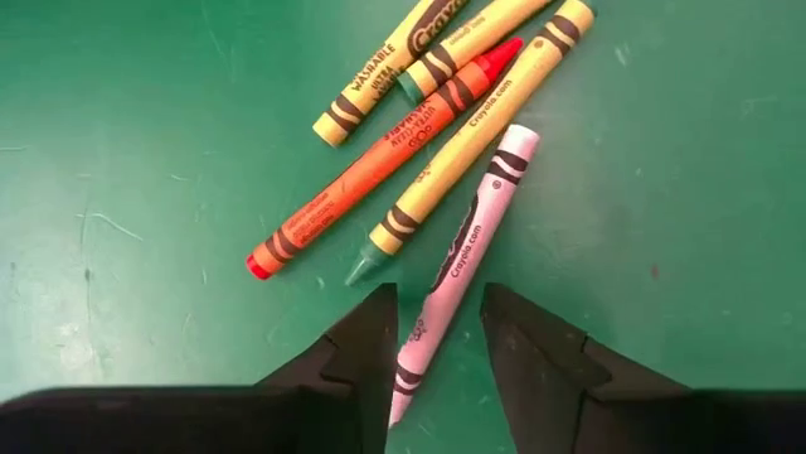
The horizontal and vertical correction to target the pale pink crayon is 2mm to the right and 12mm up.
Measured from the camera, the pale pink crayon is 102mm away.
